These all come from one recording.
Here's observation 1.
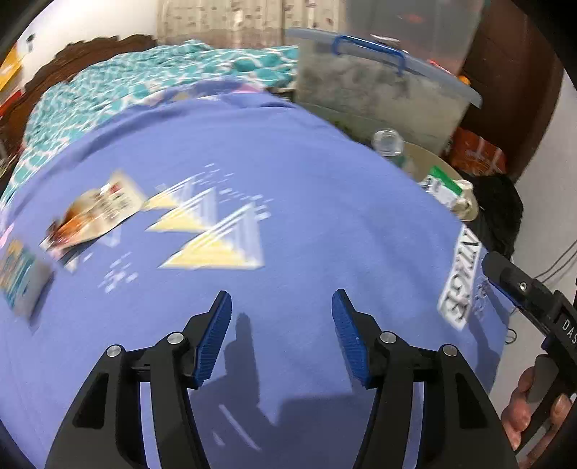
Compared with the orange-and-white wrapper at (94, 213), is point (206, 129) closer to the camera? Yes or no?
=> No.
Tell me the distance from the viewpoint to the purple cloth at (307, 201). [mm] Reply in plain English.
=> The camera is 207 mm from the purple cloth at (307, 201).
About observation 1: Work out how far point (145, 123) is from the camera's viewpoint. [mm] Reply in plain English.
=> About 314 mm from the camera.
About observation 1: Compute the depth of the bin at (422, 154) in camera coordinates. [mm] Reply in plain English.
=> About 371 mm from the camera.
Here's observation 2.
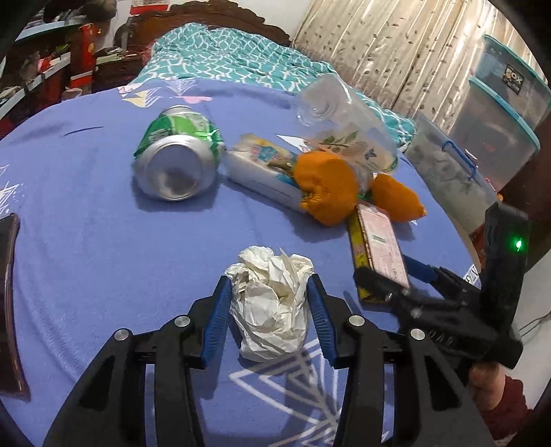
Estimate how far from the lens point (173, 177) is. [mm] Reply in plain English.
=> Depth: 155 mm.
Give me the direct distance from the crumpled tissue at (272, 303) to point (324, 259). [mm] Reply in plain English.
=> That's roughly 100 mm.
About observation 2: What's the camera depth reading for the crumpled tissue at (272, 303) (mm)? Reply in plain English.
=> Depth: 108 mm.
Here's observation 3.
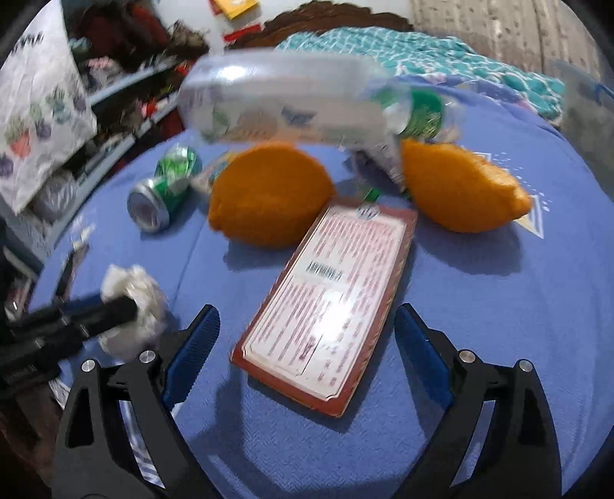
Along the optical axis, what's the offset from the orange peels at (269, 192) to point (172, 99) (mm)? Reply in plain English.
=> 1280 mm behind.
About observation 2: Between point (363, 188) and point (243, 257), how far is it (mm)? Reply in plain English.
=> 214 mm
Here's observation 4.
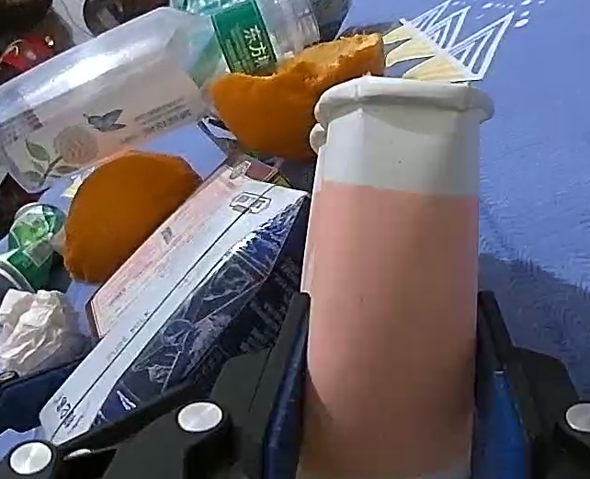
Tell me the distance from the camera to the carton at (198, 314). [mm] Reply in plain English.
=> 172 mm or so.
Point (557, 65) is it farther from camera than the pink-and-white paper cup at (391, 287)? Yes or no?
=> Yes.
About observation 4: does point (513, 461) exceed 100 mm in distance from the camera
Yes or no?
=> No.
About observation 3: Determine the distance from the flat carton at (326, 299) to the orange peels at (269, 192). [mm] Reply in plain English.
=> The distance is about 76 mm.
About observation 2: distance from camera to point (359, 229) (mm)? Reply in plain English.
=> It's about 209 mm away.
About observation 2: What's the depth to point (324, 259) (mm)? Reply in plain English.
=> It's about 194 mm away.
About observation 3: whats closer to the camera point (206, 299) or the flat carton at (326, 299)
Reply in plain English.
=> The flat carton at (326, 299) sits closer.
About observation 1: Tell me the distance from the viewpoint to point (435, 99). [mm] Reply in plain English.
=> 286 mm from the camera.
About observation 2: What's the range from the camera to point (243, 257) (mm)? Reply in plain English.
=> About 122 mm.
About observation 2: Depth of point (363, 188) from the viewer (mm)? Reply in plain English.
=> Approximately 264 mm.
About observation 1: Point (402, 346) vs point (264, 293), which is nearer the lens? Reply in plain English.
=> Point (402, 346) is closer.
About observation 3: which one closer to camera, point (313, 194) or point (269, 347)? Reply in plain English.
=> The nearer one is point (269, 347).
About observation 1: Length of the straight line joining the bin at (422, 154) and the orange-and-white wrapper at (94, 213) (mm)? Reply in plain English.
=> 552 mm or so.
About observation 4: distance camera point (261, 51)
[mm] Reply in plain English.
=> That's 303 mm.
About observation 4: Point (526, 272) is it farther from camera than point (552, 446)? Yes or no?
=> Yes.
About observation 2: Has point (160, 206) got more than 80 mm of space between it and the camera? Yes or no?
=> Yes.
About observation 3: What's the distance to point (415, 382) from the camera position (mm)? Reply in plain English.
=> The camera is 97 mm from point (415, 382).
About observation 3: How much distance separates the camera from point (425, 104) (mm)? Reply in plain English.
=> Depth: 128 mm.
